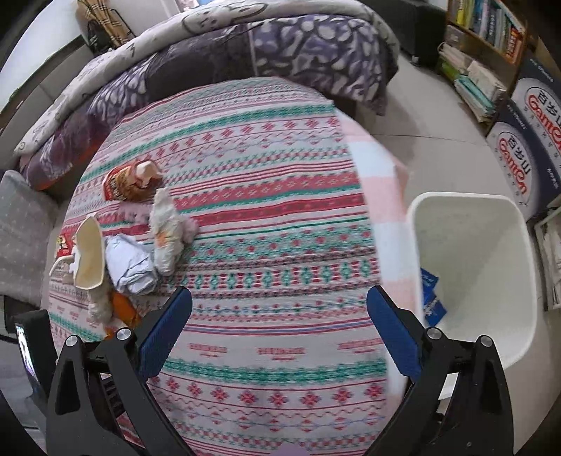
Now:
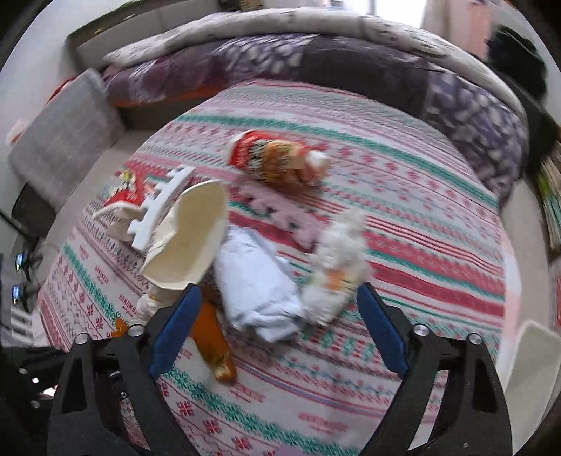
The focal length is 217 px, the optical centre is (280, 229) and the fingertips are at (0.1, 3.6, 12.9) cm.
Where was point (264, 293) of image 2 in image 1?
[125, 265]
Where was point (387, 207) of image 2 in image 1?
[208, 169]
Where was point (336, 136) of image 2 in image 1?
[167, 138]
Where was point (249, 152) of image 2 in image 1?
[111, 187]
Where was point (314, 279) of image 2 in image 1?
[155, 245]
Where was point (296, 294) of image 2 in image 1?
[147, 259]
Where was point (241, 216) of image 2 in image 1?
[125, 229]
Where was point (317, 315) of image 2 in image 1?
[161, 266]
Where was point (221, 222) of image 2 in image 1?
[102, 238]
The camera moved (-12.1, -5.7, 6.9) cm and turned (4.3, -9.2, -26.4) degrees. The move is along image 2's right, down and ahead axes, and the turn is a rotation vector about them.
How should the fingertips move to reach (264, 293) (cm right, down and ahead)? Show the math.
Same point in image 1: (125, 265)
Lens distortion: too large to triangulate
Depth by eye ≈ 13.1 cm
Right of the camera = (x - centre x) * depth / focal length = (264 - 280) * 13.1 / 217 = -1.0 cm
Down from the camera = (y - centre y) * depth / focal length = (293 - 229) * 13.1 / 217 = 3.9 cm
From the fingertips = (right, down, depth) - fingertips = (-1.0, 3.9, 13.1) - (0.1, 3.6, 12.9) = (-1.1, 0.3, 0.2) cm
Between the fingers? yes
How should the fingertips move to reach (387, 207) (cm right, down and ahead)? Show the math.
Same point in image 1: (208, 169)
Lens distortion: too large to triangulate
Depth by eye ≈ 20.0 cm
Right of the camera ≈ 10.9 cm
Down from the camera ≈ -2.2 cm
From the fingertips = (right, down, depth) - fingertips = (10.9, -2.2, 20.0) - (0.1, 3.6, 12.9) = (10.8, -5.8, 7.1) cm
Between the fingers? no
